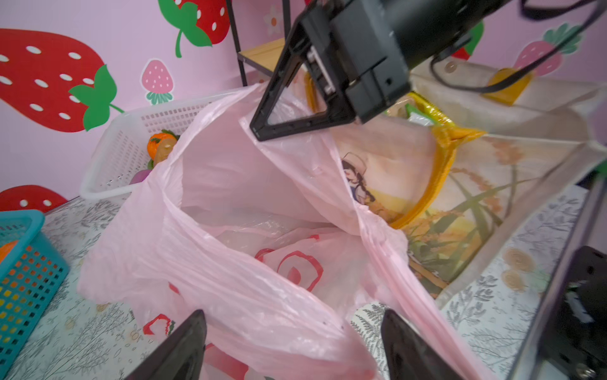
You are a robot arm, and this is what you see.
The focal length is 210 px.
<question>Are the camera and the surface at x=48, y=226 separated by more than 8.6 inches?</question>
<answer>yep</answer>
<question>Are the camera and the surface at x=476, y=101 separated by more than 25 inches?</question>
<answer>nope</answer>
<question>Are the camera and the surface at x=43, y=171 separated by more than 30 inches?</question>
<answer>nope</answer>
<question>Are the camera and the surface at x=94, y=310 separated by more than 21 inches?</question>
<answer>nope</answer>
